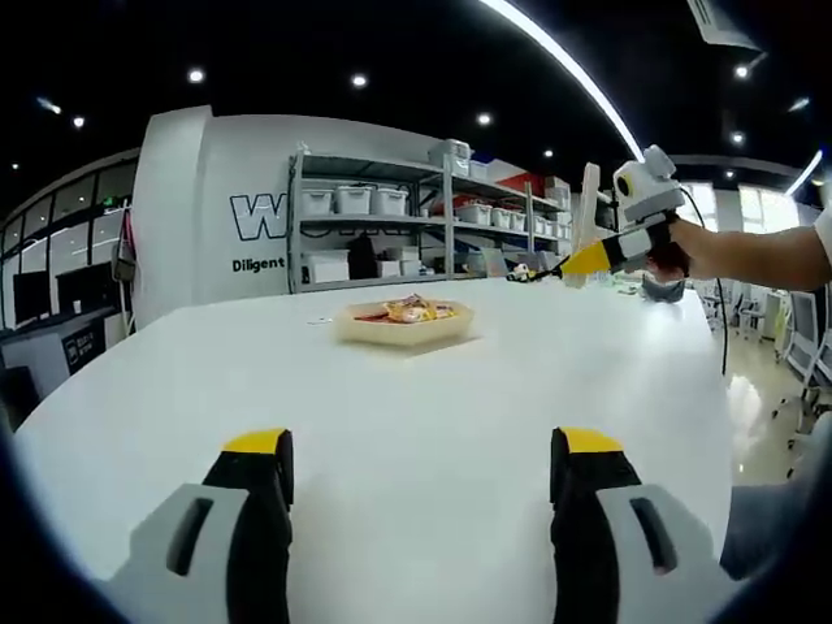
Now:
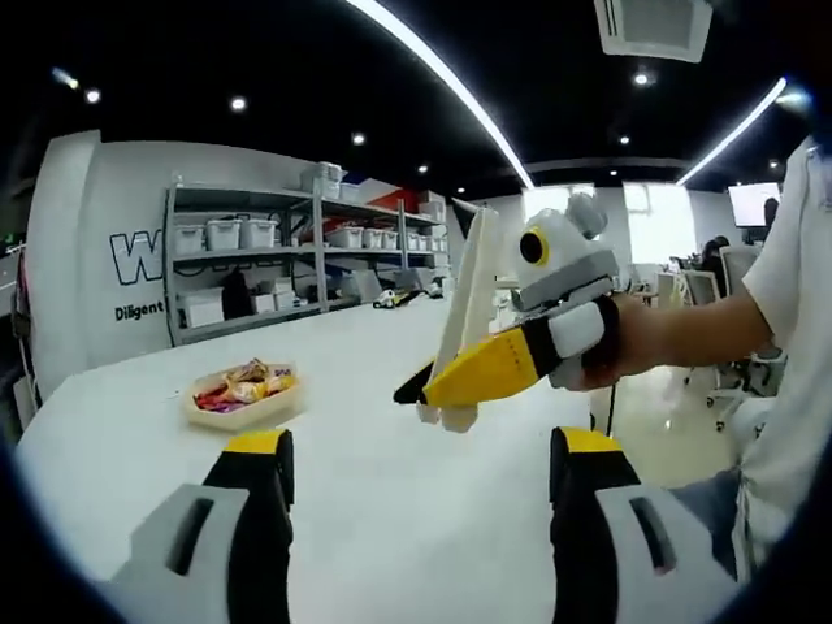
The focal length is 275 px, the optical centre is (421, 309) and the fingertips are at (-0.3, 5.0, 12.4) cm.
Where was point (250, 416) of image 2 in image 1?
[423, 335]
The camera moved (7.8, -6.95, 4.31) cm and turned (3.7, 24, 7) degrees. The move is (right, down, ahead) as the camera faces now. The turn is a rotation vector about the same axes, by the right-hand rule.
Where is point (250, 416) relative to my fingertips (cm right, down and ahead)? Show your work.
In image 1: (423, 335)
Lens distortion: too large to triangulate
Depth by eye ≈ 26.3 cm
Right of the camera ≈ -20.5 cm
Down from the camera ≈ 12.8 cm
Offset = (right, down, depth) − fingertips = (-20.5, 12.8, 26.3) − (-0.3, 5.0, 12.4) = (-20.2, 7.8, 13.9) cm
Is that point where the fingertips would close? no
